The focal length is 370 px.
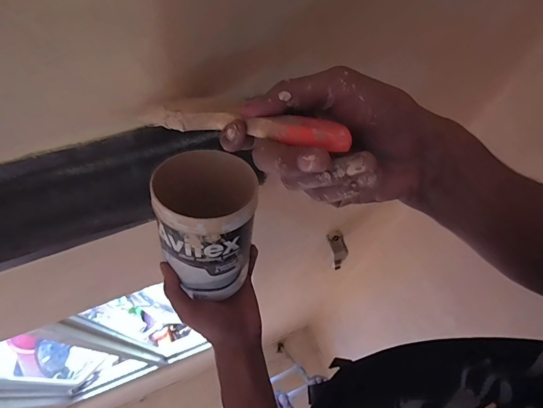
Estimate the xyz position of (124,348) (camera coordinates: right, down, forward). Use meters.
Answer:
(-0.531, 0.520, 1.329)

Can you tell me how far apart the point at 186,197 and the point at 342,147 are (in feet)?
0.78

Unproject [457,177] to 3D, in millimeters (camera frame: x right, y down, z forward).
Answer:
(123, -18, 243)

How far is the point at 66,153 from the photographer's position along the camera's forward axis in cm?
34.9

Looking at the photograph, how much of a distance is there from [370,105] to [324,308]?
172.0 cm

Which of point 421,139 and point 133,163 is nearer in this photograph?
point 421,139

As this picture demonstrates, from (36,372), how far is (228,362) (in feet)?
7.44

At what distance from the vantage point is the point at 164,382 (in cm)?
241.8

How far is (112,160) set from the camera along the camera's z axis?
1.246 feet

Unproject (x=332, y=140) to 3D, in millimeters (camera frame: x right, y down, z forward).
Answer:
(32, -33, 192)

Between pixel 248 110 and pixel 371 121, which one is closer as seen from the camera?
pixel 371 121

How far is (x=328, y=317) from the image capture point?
5.977 feet

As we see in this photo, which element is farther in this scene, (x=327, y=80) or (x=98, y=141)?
(x=98, y=141)

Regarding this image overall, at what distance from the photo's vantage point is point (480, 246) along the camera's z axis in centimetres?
30.9

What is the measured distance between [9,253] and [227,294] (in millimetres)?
277

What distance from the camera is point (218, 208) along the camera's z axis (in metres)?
0.41

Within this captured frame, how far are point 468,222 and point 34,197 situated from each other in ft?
1.36

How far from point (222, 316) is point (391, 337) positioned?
99.3 cm

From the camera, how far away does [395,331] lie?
122.7 centimetres

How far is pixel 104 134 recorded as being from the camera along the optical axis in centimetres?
35.0

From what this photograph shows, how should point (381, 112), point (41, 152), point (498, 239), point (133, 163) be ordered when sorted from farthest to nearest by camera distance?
point (133, 163) > point (41, 152) > point (498, 239) > point (381, 112)

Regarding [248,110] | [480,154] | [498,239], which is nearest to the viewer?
[248,110]

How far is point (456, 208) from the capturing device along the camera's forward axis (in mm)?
264
